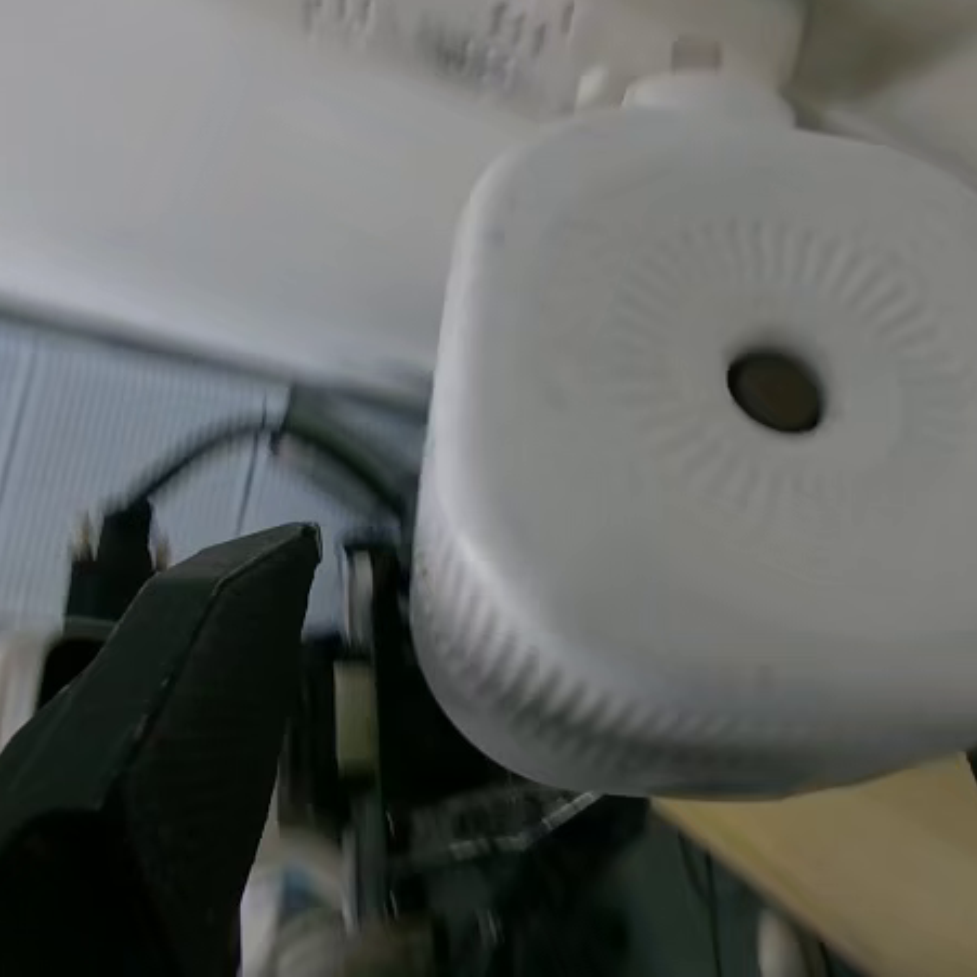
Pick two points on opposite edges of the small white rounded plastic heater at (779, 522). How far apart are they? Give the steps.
Actual span ≈ 6.2 cm
Endpoints: (770, 793), (794, 130)
Span in pixels = √((794 - 770)² + (793 - 130)²) = 663 px
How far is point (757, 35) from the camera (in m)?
0.215
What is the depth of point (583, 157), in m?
0.078
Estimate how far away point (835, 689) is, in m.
0.064
